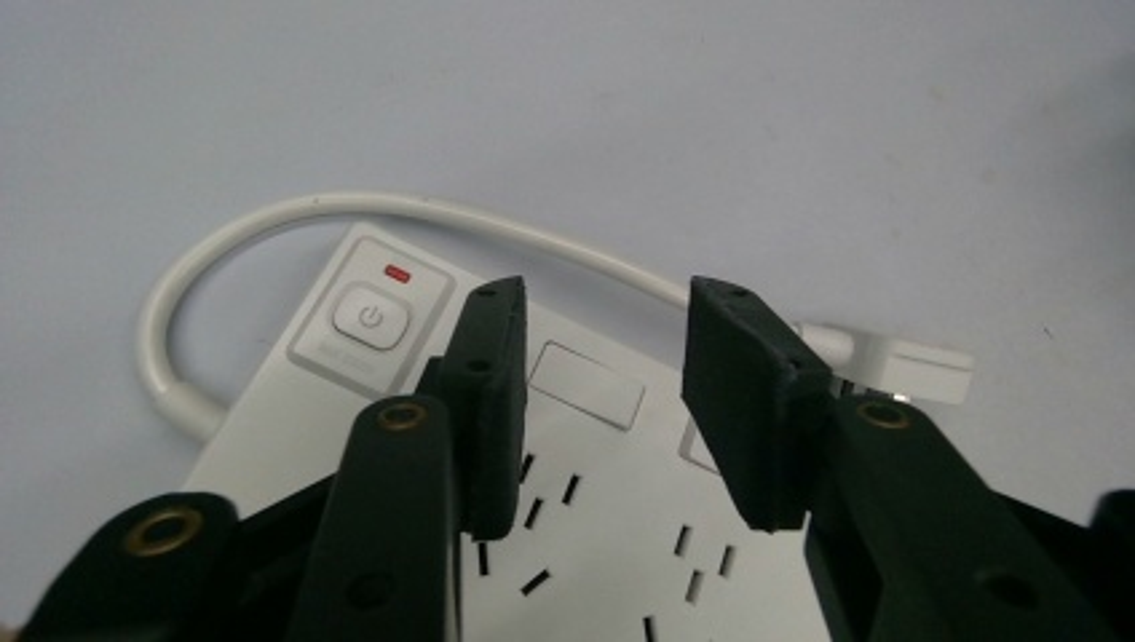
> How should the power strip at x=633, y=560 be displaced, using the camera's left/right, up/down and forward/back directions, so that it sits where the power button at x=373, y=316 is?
left: 6.6 centimeters, up: 6.0 centimeters, forward: 0.4 centimeters
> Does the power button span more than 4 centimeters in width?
nope
